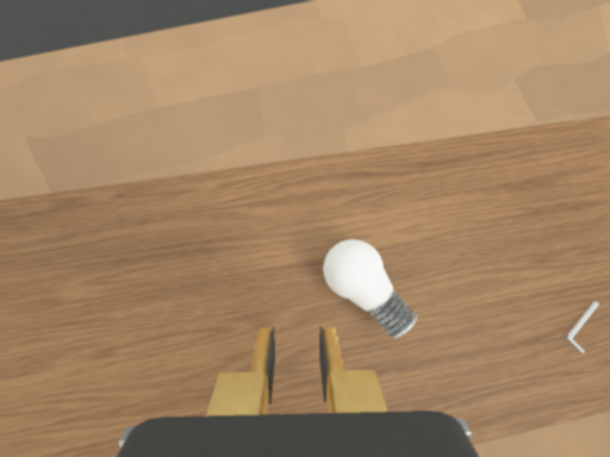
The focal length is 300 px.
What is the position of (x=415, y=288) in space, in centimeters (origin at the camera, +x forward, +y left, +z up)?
(24.1, -8.8, -4.8)

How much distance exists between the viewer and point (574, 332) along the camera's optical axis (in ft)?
0.784

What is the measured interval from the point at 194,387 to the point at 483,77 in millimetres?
363

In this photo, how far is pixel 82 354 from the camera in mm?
215

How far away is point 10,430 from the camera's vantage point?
0.204 metres

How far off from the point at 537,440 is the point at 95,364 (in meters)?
0.330

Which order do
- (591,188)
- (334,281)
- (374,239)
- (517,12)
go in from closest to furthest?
(334,281) < (374,239) < (591,188) < (517,12)

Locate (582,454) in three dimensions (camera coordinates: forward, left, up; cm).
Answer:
(22.6, -20.8, -16.9)

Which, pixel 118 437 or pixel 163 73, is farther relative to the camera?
pixel 163 73

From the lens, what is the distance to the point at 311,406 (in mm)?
219

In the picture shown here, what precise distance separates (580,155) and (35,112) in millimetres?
475

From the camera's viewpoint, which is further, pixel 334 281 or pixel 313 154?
pixel 313 154

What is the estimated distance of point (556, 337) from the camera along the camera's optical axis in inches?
9.47

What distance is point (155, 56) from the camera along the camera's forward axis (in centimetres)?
26.6

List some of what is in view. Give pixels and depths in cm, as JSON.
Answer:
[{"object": "hex key", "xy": [579, 325], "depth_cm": 24.0}, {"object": "bulb", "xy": [367, 286], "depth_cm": 20.1}]

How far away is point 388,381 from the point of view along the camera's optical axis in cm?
22.6

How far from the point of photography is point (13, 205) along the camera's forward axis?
232mm

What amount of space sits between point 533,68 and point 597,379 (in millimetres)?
278
